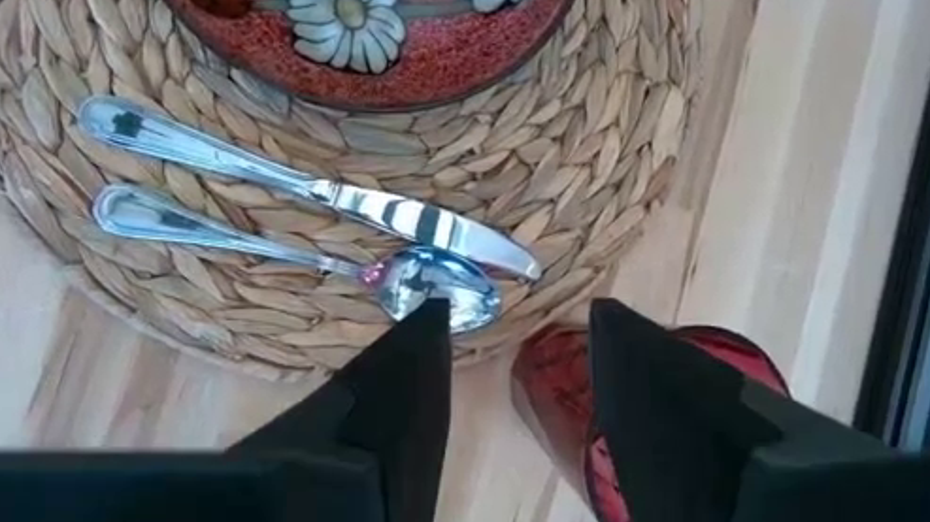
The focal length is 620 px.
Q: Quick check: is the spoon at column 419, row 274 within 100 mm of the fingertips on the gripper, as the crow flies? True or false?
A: False.
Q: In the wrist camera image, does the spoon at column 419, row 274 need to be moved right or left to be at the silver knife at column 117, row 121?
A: Left.
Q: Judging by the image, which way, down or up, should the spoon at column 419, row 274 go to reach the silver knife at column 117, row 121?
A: Up.
